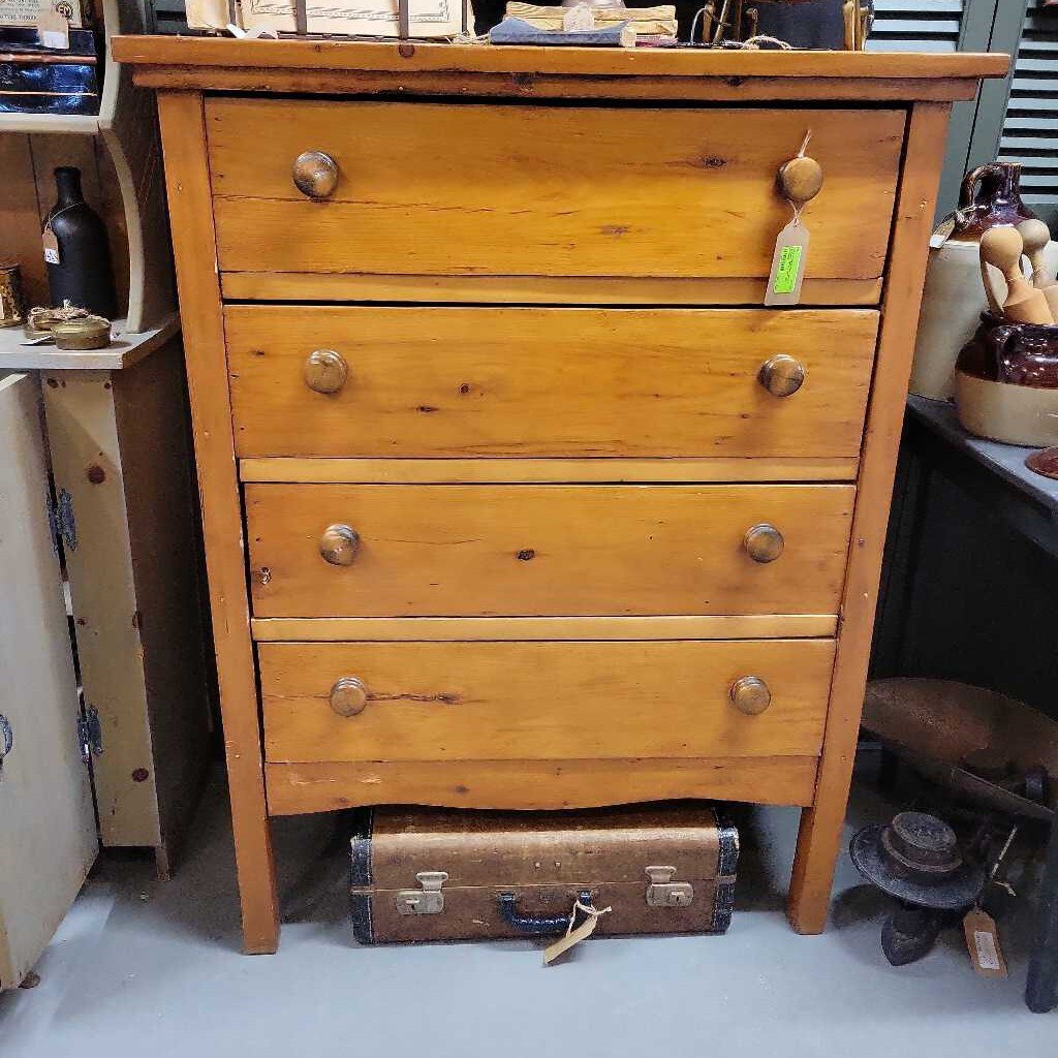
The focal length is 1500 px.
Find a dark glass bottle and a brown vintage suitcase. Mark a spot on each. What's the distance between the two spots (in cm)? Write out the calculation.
Dark glass bottle: pixel (80, 251), depth ≈ 207.0 cm
Brown vintage suitcase: pixel (540, 872), depth ≈ 201.4 cm
Offset in the image plane ≈ 105.6 cm
Depth offset = 207.0 − 201.4 = 5.6 cm
Distance = √(offset in the image plane² + depth offset²) = √(105.6² + 5.6²) = 105.7 cm
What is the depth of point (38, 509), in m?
1.924
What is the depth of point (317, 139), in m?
1.691
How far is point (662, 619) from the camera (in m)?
1.896
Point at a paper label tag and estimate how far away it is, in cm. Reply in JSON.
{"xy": [788, 266], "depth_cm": 174.2}
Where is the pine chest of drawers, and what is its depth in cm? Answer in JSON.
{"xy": [539, 419], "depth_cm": 179.9}
